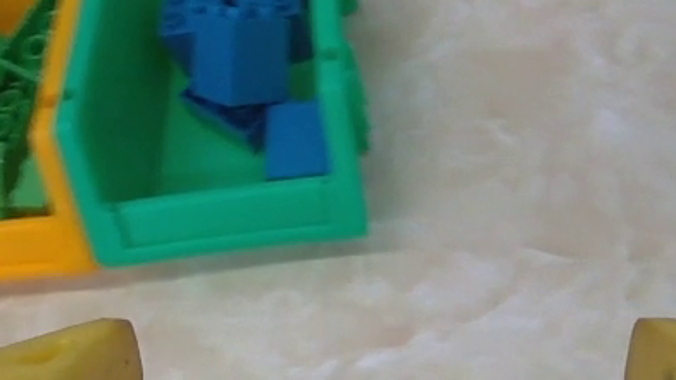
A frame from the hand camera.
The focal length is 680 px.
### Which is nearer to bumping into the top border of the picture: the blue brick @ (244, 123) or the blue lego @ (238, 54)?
The blue lego

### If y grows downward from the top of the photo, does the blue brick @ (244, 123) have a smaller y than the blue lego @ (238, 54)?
No

